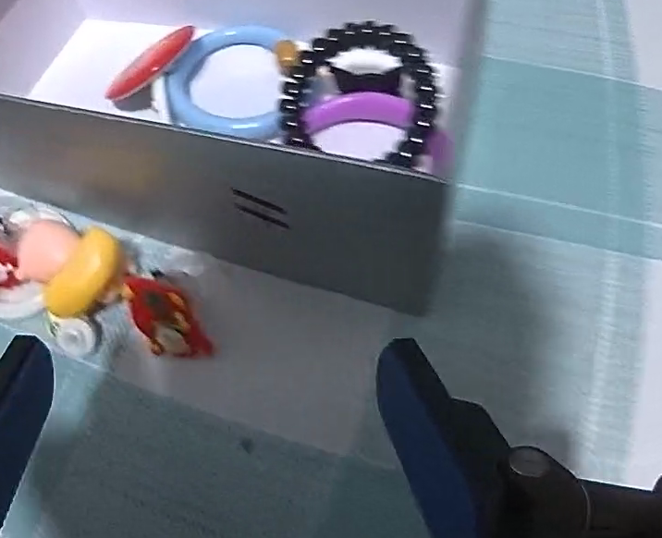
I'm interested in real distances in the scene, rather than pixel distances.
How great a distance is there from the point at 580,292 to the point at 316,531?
3.77 inches

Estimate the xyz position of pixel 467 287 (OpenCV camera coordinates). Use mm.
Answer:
(39, 6, 159)

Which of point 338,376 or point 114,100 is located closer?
point 338,376

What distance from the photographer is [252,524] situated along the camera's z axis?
0.135m

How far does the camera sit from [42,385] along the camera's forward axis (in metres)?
0.102

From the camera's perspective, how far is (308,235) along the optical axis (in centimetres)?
13.5

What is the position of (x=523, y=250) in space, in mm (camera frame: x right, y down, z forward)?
(57, -4, 162)

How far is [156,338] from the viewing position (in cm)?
15.2

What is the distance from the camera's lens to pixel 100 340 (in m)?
0.160

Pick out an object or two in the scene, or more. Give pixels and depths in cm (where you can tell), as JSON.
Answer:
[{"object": "purple ring", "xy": [375, 114]}, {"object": "blue ring", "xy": [232, 114]}, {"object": "black bead bracelet", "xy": [379, 40]}, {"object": "box", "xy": [204, 183], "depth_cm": 12.8}, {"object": "red disc", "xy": [153, 63], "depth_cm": 18.1}]

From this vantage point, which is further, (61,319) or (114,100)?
(114,100)

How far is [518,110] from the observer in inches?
7.28

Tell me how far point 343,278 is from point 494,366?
0.156 ft

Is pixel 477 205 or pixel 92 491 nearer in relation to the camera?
pixel 92 491

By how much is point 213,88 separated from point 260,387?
0.366 feet

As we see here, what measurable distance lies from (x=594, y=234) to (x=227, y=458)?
0.404ft

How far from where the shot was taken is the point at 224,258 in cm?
16.6

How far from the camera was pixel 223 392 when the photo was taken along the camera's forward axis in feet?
0.496
